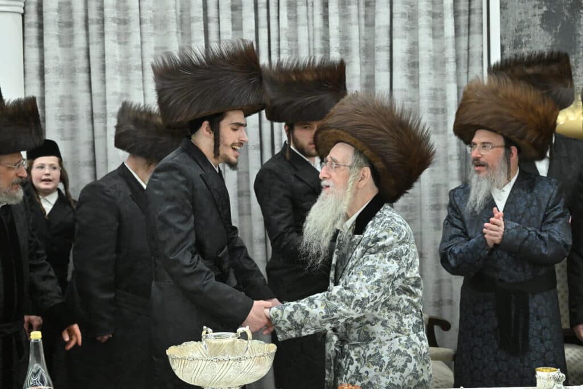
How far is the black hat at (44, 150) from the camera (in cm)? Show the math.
Endpoints: (26, 153), (60, 151)
True span ≈ 14.9 cm
Apparent span = √((60 - 26)² + (153 - 151)²) = 34 px
Focal length ≈ 1050 px
Distance = focal length × true span / apparent span = 1050 × 14.9 / 34 = 460.1 cm
